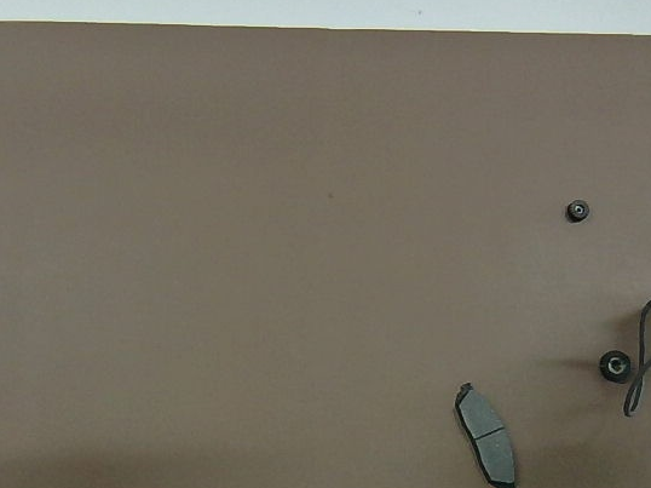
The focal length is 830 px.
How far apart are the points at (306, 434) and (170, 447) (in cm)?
14.3
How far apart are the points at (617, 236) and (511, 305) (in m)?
0.140
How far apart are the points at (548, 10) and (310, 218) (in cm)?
36.6
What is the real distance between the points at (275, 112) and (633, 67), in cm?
40.3
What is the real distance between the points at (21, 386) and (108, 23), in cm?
41.6
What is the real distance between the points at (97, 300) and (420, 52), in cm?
45.1
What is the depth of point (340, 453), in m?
0.864
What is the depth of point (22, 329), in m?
0.881
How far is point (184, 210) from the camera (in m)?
0.900
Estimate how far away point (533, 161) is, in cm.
91.4
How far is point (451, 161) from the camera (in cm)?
91.1
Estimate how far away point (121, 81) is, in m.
0.923
